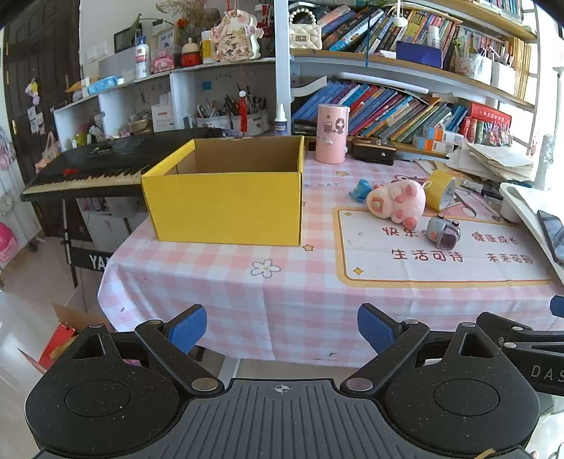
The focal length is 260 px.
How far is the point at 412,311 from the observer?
1.012 feet

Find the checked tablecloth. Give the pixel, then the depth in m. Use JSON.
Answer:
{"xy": [310, 185], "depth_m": 0.561}

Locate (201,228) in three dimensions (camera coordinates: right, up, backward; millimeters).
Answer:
(-122, 22, -377)

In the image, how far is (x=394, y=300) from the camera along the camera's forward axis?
0.30 m

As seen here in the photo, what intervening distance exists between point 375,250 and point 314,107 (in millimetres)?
600

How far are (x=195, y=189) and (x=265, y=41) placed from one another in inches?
24.42

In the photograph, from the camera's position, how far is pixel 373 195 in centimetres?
43.7

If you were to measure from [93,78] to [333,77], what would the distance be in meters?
1.14

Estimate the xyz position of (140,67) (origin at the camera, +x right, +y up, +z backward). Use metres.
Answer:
(-0.539, 0.663, -0.720)

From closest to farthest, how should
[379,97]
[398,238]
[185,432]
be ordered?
1. [185,432]
2. [398,238]
3. [379,97]

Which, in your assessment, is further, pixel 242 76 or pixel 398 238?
pixel 242 76

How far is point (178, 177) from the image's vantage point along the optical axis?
32.9 cm

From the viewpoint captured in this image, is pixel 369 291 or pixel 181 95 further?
pixel 181 95

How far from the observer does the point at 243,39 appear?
58.4 cm

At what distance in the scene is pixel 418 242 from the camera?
391 mm

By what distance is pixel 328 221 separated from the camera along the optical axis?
441mm

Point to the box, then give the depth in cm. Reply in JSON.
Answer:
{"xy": [225, 190], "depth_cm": 33.6}

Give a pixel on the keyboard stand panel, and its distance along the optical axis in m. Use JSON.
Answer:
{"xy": [92, 260], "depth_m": 0.967}

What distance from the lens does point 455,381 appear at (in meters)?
0.05

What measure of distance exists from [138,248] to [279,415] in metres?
0.41
